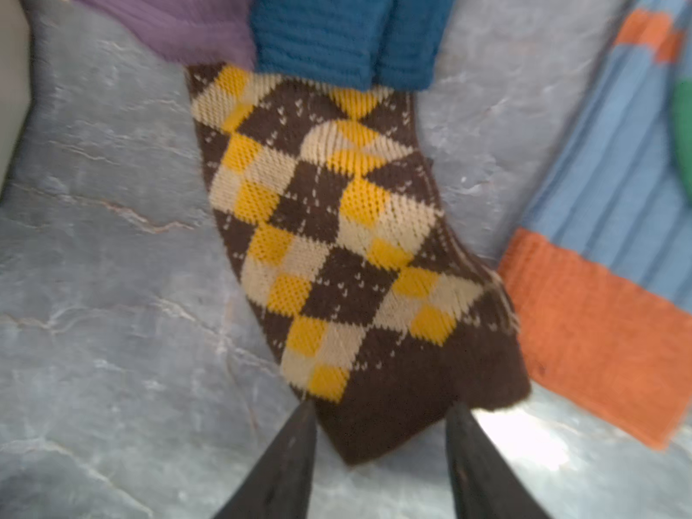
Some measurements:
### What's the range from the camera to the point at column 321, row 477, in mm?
Maybe 111 millimeters.

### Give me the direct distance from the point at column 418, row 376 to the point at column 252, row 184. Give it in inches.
Just about 3.0 inches.

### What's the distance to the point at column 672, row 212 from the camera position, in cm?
Approximately 8.2 centimeters.

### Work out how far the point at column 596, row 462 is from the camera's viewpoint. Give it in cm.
Estimated at 9.5 centimeters.

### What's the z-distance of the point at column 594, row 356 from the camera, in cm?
About 8.7 centimeters.

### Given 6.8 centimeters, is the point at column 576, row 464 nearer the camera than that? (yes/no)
No.

